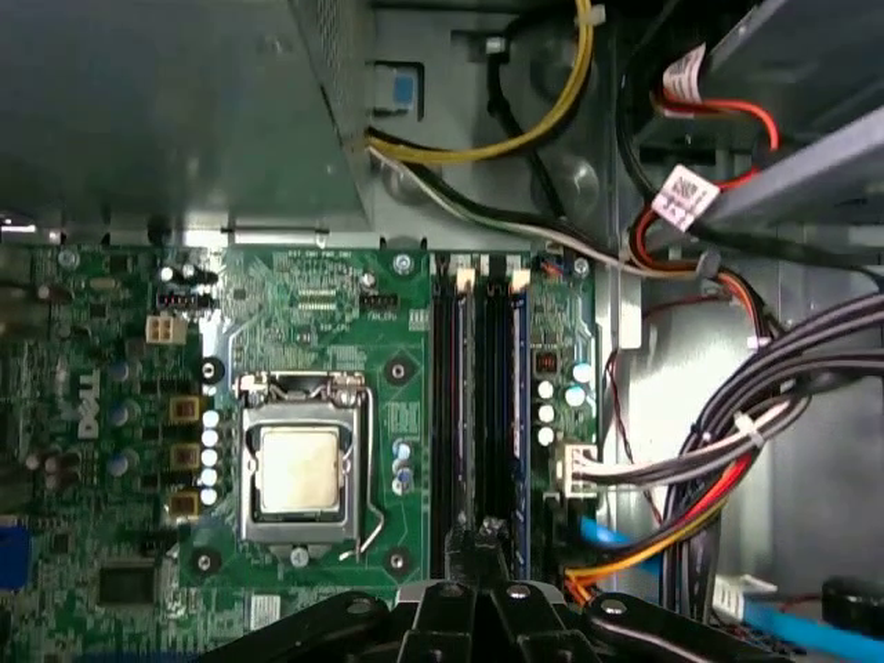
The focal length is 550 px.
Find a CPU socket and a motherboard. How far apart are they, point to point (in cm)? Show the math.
CPU socket: pixel (301, 445), depth ~ 21.1 cm
Motherboard: pixel (253, 434), depth ~ 21.1 cm
Offset across the image ~ 1.9 cm
Depth offset = 21.1 - 21.1 = 0.0 cm
Total distance = sqrt(offset across the image**2 + depth offset**2) = sqrt(1.9**2 + 0.0**2) = 1.9 cm
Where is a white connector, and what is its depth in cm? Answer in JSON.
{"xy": [163, 330], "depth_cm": 20.6}
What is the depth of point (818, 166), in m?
0.116
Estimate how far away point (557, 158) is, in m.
0.237
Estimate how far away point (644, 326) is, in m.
0.241
